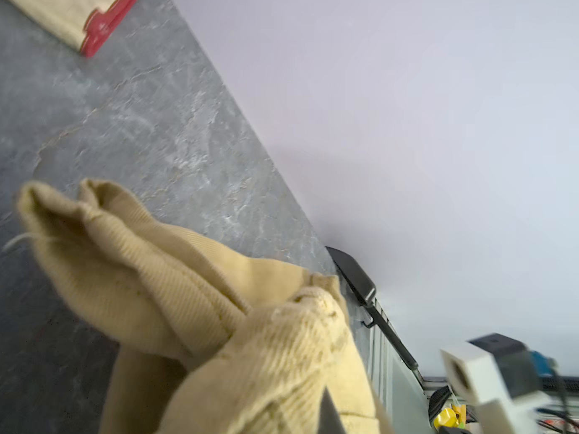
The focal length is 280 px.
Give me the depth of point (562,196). ~38.4 cm
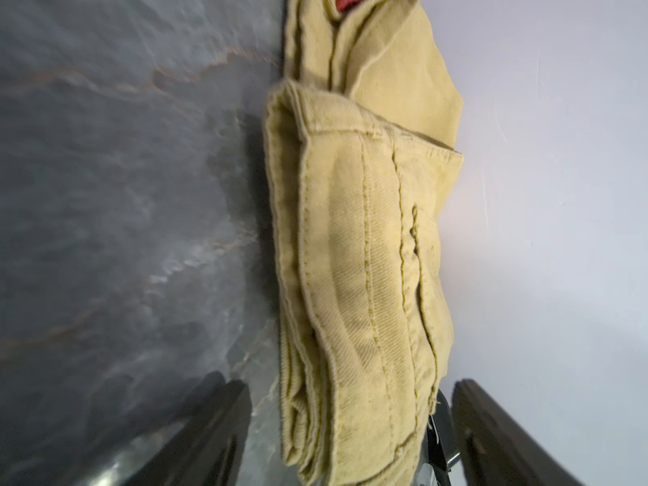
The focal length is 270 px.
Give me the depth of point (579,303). ~28.4 cm
